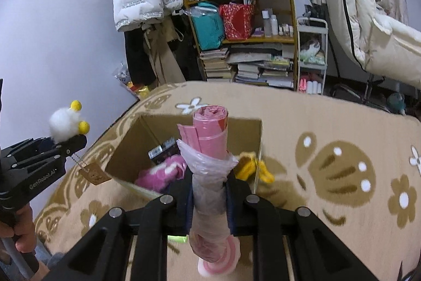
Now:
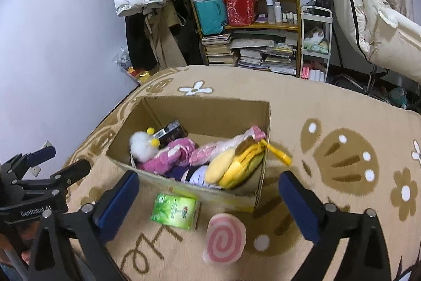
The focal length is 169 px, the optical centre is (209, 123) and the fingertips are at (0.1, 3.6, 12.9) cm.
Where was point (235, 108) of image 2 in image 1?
[230, 125]
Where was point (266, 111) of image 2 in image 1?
[258, 128]
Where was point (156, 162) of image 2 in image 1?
[153, 179]
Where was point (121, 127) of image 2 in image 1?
[120, 143]
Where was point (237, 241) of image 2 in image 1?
[231, 254]
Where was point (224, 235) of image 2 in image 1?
[219, 248]
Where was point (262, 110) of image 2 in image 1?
[254, 127]
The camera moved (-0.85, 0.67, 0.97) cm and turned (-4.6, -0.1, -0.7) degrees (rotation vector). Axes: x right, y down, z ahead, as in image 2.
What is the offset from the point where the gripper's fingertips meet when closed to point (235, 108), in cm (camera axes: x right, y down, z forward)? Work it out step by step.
In image 1: (230, 125)
Lens distortion: small
Corrected for the turn = (230, 125) rotated by (4.6, 0.1, 0.7) degrees = (230, 112)
Disparity in x = 230 - 235 = -5 px, too small to triangulate
Estimated depth ~ 27.1 cm
Right of the camera ~ 4.4 cm
Down from the camera ~ -2.6 cm
Offset = (right, down, depth) - fingertips = (4.4, -2.6, 27.1) - (0.1, 3.6, 12.9) = (4.3, -6.2, 14.2) cm
Would the fingertips close on that exact spot? no
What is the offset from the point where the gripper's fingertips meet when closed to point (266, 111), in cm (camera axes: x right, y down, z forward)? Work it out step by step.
In image 1: (258, 128)
Lens distortion: small
Corrected for the turn = (258, 128) rotated by (4.6, 0.1, 0.7) degrees = (258, 115)
Disparity in x = 258 - 266 = -8 px, too small to triangulate
Estimated depth ~ 25.2 cm
Right of the camera ~ 9.0 cm
Down from the camera ~ -2.0 cm
Offset = (right, down, depth) - fingertips = (9.0, -2.0, 25.2) - (0.1, 3.6, 12.9) = (8.9, -5.6, 12.3) cm
Would the fingertips close on that exact spot? no
